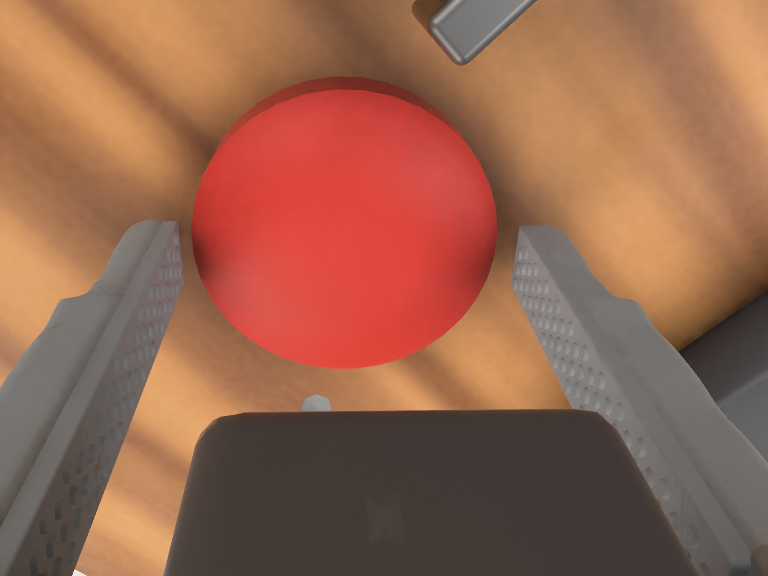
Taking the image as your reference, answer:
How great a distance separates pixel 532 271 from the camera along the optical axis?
155mm

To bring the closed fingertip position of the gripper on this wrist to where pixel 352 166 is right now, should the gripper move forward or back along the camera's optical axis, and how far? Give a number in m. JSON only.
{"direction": "back", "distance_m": 0.022}

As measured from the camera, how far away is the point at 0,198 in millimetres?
165

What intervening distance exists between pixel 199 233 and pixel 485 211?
6.6 centimetres

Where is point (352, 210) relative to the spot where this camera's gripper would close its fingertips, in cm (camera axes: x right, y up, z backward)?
(0.1, 0.9, 1.8)

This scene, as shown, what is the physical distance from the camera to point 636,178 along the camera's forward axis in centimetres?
17.5

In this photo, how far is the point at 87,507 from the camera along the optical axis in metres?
0.10

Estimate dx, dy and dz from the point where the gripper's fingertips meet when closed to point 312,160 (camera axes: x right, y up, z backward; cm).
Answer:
(-0.7, 1.9, 2.2)

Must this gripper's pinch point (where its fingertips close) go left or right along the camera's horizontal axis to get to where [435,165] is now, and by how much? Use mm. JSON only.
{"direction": "right", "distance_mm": 19}

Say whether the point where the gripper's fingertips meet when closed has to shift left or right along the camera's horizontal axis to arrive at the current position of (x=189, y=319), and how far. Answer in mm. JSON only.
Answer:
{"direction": "left", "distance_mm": 44}

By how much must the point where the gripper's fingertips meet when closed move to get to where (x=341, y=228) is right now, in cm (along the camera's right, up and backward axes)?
(-0.1, 0.5, 1.7)

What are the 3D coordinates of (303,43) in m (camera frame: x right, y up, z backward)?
(-0.018, 0.055, -0.153)

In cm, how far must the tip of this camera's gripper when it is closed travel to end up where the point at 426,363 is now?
4.6

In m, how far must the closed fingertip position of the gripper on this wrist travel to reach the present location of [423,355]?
0.04

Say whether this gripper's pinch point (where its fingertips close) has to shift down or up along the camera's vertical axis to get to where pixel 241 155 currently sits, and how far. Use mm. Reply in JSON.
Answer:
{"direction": "up", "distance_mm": 20}

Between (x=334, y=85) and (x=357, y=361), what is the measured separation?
0.220 feet

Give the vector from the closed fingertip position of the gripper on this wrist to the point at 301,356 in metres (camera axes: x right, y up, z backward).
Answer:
(-0.013, -0.025, -0.003)

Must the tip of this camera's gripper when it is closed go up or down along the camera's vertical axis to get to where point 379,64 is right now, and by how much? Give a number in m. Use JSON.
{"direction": "up", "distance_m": 0.043}

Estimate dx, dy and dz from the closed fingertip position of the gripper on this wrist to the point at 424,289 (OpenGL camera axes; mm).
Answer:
(17, -9, 7)

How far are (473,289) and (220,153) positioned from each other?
0.07m
